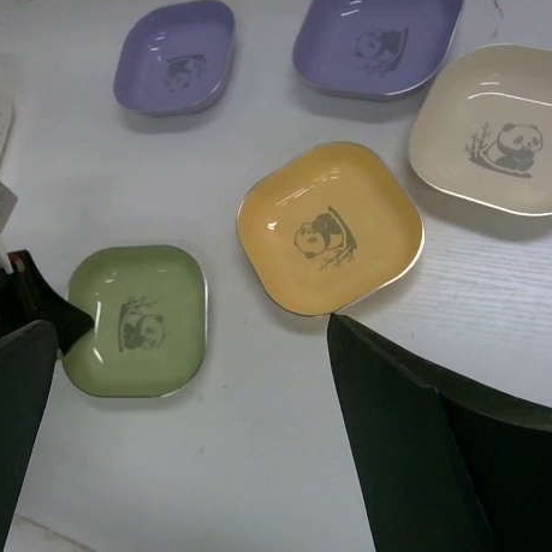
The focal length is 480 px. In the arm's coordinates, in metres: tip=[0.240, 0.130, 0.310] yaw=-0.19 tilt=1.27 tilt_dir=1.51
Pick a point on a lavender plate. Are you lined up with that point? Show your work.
Lavender plate: at (375, 34)
Spot straight below the gripper: (332, 404)
Gap right in the image ≈ 0.082 m
Gap up in the image ≈ 0.355 m
Image right, in the arm's axes = (cos(yaw), sin(yaw)) = (cos(-0.19), sin(-0.19)) = (0.982, -0.189)
Image up, in the arm's axes = (-sin(yaw), cos(yaw)) = (0.189, 0.982)
Move = gap right × image right + gap up × image up = 0.082 × (0.982, -0.189) + 0.355 × (0.189, 0.982) = (0.148, 0.333) m
New position = tip + move = (0.240, 0.130) + (0.148, 0.333) = (0.388, 0.463) m
Length of the move = √(0.148² + 0.333²) = 0.364 m
Lined up (within 0.02 m)? 0.364 ≥ 0.02, so no
